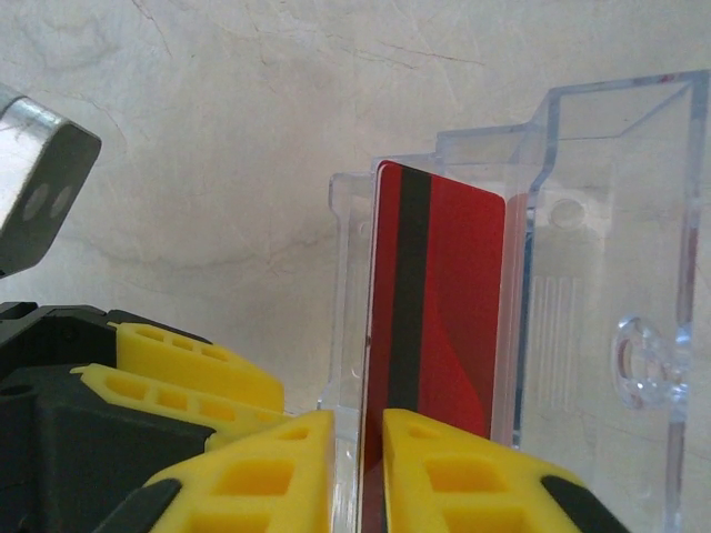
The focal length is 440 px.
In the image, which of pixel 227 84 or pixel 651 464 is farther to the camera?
pixel 227 84

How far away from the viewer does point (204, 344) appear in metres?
0.167

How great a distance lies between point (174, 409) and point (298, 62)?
16.7cm

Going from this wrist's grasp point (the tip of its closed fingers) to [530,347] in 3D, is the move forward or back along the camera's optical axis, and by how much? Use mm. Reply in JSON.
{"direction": "forward", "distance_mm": 75}

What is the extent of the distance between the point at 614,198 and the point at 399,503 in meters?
0.143

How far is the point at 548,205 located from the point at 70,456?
0.548 ft

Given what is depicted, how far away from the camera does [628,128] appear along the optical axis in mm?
156

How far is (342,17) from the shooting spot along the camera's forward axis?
0.652 ft

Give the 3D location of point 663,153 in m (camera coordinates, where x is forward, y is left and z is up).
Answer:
(0.152, -0.111, 0.040)

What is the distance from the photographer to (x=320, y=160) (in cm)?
20.3

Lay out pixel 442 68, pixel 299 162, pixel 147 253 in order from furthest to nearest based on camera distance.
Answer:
pixel 147 253 → pixel 299 162 → pixel 442 68

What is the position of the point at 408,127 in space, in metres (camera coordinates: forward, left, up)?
(0.187, -0.025, 0.061)

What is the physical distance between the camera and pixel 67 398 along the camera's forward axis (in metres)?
0.094

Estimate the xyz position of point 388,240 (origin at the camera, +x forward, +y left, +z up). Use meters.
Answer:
(0.102, -0.009, 0.006)

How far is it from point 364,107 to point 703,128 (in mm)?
126

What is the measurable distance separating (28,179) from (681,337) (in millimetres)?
202

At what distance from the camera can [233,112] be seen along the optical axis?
8.70 inches

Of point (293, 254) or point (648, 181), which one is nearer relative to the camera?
point (648, 181)

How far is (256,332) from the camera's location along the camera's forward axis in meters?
0.215

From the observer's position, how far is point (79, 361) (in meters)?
0.141

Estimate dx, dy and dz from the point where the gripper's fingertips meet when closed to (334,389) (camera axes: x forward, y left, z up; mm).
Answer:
(106, 8, -20)

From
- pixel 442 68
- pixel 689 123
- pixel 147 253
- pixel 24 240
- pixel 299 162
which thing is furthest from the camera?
pixel 147 253

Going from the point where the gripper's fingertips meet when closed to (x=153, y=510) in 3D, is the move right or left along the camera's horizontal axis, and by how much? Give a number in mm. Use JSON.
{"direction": "left", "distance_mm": 27}

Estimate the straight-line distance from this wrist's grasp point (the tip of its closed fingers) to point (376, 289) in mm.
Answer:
31

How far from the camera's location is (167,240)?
23.7cm

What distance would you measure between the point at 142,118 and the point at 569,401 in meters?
0.254

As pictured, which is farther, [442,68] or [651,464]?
[442,68]
